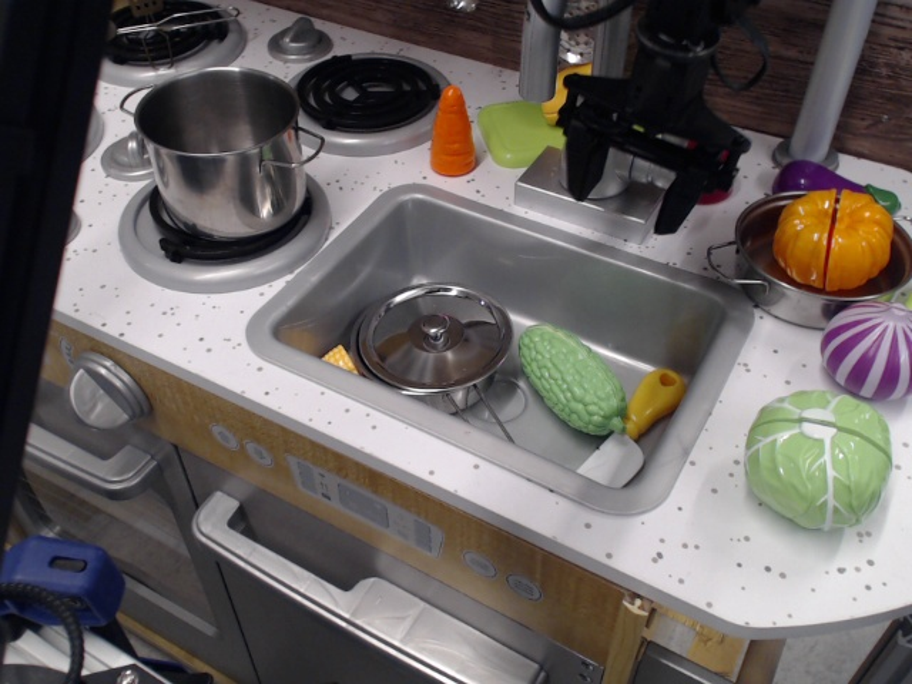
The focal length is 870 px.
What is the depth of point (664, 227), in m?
0.482
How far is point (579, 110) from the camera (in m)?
0.466
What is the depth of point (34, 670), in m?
0.267
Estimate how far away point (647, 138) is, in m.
0.461
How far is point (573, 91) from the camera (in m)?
0.465
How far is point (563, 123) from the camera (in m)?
0.479
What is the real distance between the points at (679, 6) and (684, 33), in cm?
1.3
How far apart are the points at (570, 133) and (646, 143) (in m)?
0.041
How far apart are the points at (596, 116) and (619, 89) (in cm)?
1.9
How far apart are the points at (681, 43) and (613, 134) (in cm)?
7.2
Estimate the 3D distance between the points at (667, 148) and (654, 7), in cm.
7.9
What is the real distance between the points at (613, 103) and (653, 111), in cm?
2.3
